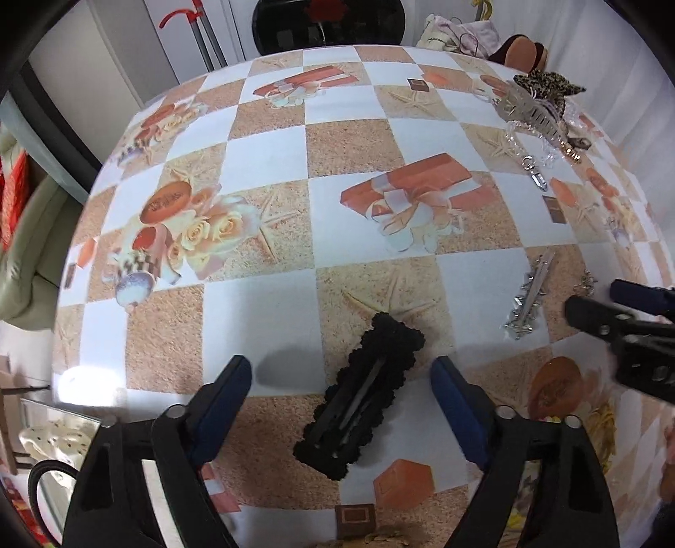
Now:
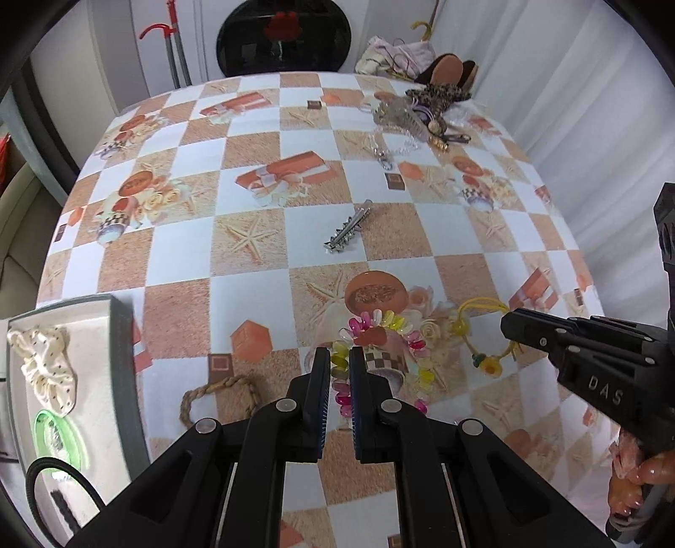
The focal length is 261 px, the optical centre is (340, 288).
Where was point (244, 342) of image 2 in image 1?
[394, 488]
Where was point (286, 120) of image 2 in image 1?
[390, 103]
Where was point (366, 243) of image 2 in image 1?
[547, 315]
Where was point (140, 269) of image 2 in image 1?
[190, 362]
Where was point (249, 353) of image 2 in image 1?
[400, 500]
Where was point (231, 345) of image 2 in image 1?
[373, 493]
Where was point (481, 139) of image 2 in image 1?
[593, 143]
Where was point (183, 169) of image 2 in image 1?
[242, 178]
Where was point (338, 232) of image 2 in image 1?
[519, 302]
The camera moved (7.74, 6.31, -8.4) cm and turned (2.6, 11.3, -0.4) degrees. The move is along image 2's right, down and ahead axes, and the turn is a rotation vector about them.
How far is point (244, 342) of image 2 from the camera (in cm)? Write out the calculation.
Same point in image 1: (394, 488)
Lens distortion: too large to triangulate
Estimated depth ≈ 18.0 cm
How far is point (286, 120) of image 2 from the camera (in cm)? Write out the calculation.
Same point in image 1: (390, 103)
Lens distortion: too large to triangulate
Estimated depth ≈ 28.1 cm
